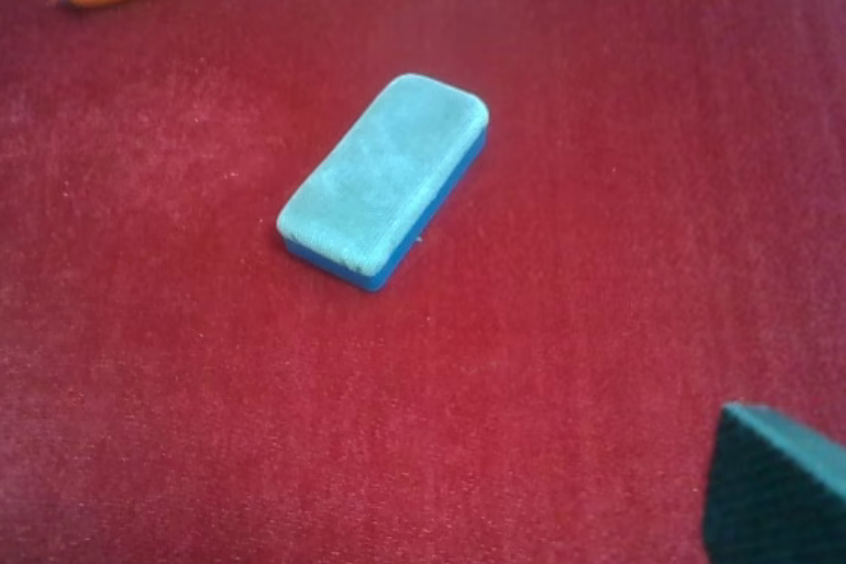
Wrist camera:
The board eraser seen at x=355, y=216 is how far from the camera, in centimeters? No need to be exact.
I'd estimate 42 cm.
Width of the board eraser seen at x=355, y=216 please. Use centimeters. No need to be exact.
I'd estimate 6 cm.
